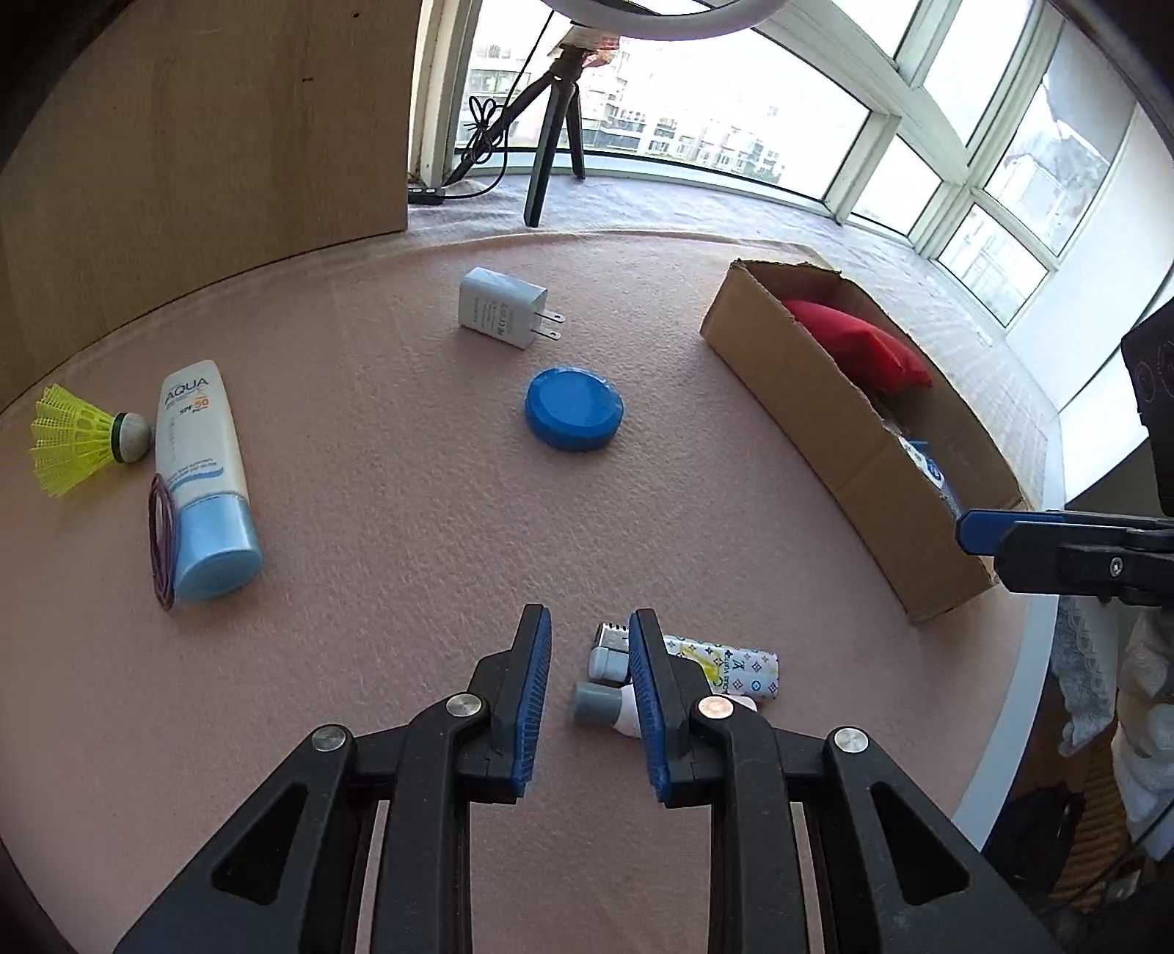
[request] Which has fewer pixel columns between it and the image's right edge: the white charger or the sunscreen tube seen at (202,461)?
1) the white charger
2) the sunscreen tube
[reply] 1) the white charger
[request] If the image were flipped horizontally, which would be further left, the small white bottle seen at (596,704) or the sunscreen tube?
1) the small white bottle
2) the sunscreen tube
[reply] 1) the small white bottle
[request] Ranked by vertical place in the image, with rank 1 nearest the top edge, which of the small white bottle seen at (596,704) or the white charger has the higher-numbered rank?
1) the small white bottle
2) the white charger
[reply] 1) the small white bottle
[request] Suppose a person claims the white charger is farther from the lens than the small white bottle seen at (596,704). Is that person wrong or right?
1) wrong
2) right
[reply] 2) right
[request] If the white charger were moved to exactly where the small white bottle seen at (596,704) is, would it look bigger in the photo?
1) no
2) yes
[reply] 2) yes
